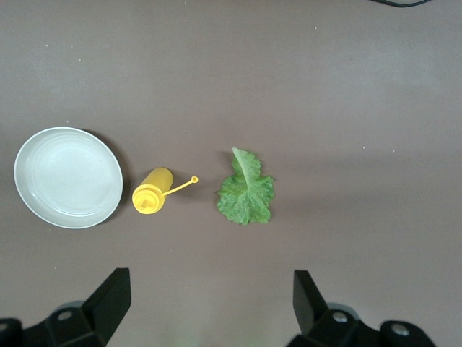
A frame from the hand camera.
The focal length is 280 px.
1. In a mirror-image copy of this picture, where would the lettuce leaf be relative to the yellow squeeze bottle located at (148, 198): left or right?
left
2. Looking through the back of a transparency of this image, is the yellow squeeze bottle located at (148, 198) on the left or right of the lettuce leaf?
right
